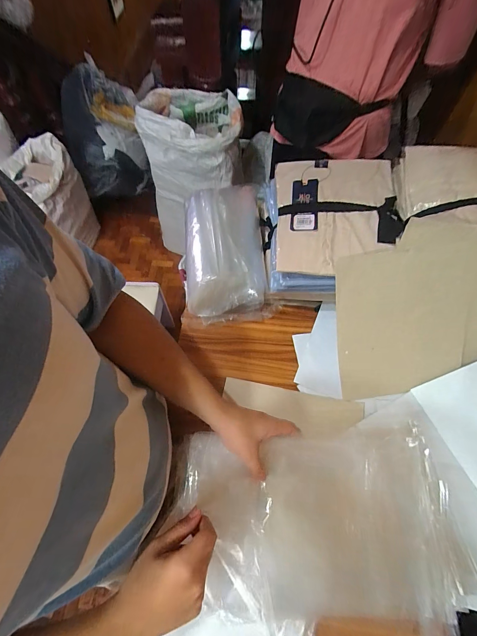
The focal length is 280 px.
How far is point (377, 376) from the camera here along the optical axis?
528mm

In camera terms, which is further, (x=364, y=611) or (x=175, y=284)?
(x=175, y=284)

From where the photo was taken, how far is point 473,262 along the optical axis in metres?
0.452

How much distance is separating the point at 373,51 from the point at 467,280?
0.662 m

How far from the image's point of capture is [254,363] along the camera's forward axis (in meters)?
0.562

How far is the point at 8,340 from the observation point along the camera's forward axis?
0.173 m

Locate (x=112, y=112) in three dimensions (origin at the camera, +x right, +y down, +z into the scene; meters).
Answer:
(-0.686, -1.068, 1.609)

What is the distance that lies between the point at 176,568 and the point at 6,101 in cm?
195.1

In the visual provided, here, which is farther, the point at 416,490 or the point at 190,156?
the point at 190,156

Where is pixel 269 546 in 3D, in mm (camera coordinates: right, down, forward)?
(44, 333, 375)

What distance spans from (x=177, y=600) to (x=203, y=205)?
25.76 inches

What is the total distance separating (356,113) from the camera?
0.869 metres

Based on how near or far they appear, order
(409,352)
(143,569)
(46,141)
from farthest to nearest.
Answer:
1. (46,141)
2. (409,352)
3. (143,569)

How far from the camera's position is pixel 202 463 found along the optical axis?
16.42 inches

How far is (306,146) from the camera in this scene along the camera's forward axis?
3.100 ft

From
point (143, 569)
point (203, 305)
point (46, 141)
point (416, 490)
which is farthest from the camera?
point (46, 141)

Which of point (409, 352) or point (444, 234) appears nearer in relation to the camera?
point (444, 234)

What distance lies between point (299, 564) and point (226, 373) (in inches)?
12.48

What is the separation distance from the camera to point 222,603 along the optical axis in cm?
33.5

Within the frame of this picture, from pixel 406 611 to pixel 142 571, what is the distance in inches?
13.76

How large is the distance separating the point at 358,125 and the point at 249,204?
0.459 m

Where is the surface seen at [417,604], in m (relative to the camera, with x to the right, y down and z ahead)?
(0.233, 0.379, 0.346)

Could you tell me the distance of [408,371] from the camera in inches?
20.35
